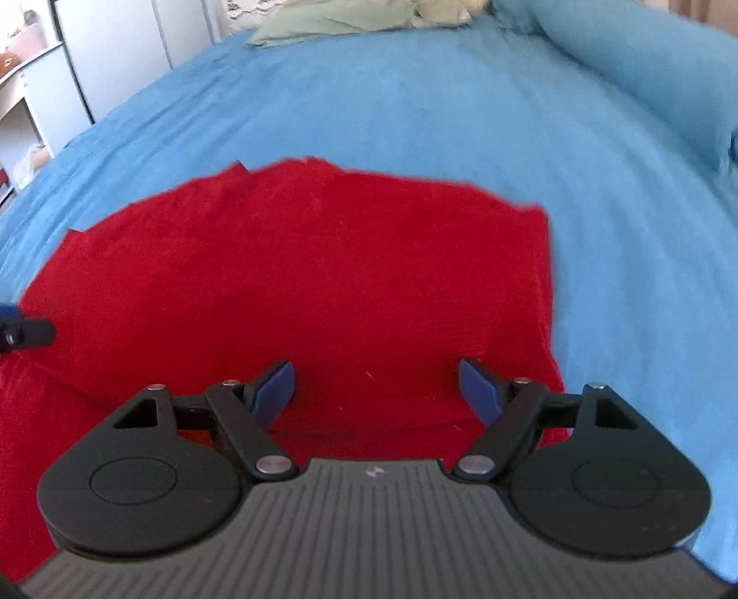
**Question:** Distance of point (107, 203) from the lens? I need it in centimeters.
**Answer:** 27.5 centimeters

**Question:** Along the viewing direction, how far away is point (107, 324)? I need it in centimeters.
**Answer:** 14.8 centimeters

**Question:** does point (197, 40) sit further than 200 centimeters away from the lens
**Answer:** nope

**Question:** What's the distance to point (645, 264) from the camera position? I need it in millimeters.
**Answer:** 191 millimeters

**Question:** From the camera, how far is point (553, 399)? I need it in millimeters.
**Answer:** 83 millimeters

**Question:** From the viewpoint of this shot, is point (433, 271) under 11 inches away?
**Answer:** yep

